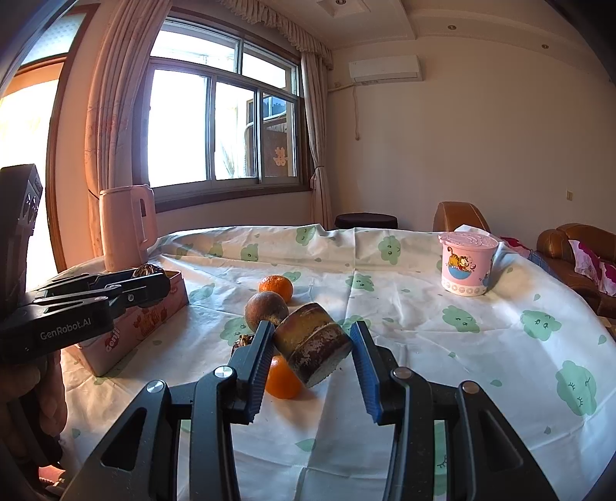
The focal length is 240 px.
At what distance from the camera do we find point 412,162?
2.10 metres

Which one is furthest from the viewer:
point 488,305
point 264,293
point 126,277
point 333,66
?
point 333,66

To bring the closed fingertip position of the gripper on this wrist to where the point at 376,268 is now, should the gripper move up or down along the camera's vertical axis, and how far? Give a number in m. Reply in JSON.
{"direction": "up", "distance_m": 0.032}

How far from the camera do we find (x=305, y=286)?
362mm

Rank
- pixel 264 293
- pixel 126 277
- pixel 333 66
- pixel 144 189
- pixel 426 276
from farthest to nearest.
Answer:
1. pixel 333 66
2. pixel 144 189
3. pixel 426 276
4. pixel 264 293
5. pixel 126 277

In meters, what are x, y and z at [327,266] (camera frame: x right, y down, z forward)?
(0.031, 0.002, 0.439)

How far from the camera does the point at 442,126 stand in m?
1.80

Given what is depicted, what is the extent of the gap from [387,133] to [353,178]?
0.66 m

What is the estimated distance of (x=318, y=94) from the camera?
2.03 metres

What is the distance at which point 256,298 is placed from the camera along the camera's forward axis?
23.7 centimetres

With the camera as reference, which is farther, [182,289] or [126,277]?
[182,289]

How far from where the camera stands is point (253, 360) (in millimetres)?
84

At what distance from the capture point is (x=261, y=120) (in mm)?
1753

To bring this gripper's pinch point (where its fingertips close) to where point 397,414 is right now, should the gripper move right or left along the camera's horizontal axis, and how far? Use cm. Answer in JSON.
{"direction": "right", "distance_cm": 2.7}

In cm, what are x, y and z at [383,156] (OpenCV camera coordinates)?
(77.5, -116.0, 223.9)

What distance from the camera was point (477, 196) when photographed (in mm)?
1836

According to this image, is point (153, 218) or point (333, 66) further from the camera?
point (333, 66)

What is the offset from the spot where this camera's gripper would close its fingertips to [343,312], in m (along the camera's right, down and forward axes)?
(0.038, 0.020, 0.150)

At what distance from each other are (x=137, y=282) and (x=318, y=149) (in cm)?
242.4

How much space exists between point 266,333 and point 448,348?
0.20 m

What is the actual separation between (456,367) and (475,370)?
0.02m

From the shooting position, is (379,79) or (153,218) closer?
(153,218)

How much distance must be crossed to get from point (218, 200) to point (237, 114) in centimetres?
80.4

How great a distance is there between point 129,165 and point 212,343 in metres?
1.26

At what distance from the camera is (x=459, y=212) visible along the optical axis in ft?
3.84

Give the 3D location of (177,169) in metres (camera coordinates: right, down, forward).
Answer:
(-0.876, -0.630, 1.286)

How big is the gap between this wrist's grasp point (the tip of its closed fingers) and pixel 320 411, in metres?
0.07
